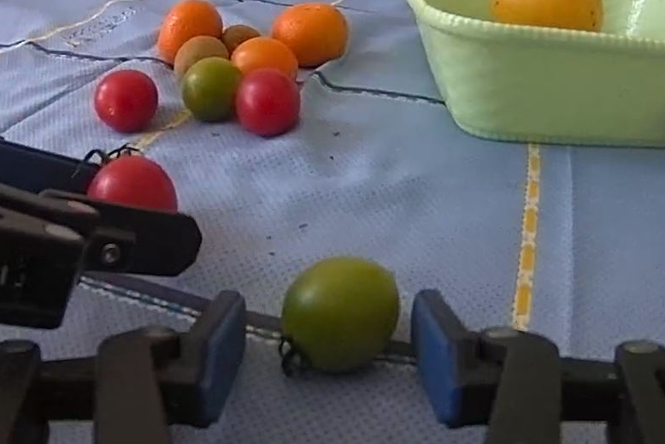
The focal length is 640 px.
Q: Does the green tomato at x=341, y=310 surpass 1.8 in in width?
A. No
B. Yes
A: A
Q: Depth-wise, the green basket or the green tomato at x=341, y=310: which comes first?
A. the green tomato
B. the green basket
A: A
